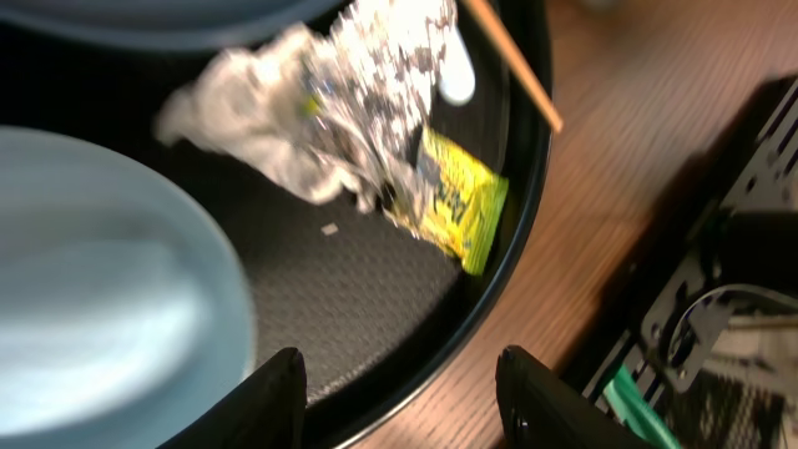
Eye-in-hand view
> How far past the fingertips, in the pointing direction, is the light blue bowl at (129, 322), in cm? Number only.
4.6
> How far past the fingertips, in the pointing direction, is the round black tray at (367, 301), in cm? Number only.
8.8
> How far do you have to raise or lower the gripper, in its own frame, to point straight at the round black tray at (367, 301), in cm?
down: 4.6
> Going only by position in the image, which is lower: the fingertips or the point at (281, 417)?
The point at (281, 417).
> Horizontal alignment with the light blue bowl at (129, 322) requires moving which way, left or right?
left
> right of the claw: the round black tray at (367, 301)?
No.
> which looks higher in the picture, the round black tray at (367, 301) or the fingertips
The round black tray at (367, 301).
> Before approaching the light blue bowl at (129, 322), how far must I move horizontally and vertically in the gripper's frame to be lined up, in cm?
left: 10.0; down: 2.5
